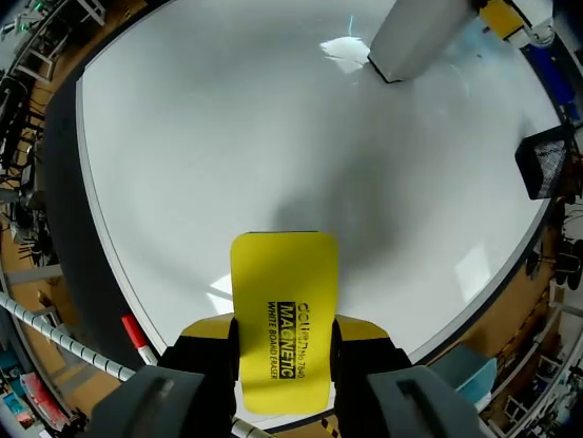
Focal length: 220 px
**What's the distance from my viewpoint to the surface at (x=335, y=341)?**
0.085 m.

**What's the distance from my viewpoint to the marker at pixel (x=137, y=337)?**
0.167 m.

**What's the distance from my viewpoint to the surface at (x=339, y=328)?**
0.086 m.

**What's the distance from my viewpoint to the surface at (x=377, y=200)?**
0.170 m.

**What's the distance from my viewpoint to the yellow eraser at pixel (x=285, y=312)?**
0.091 m.

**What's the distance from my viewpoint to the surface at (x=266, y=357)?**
0.088 m.

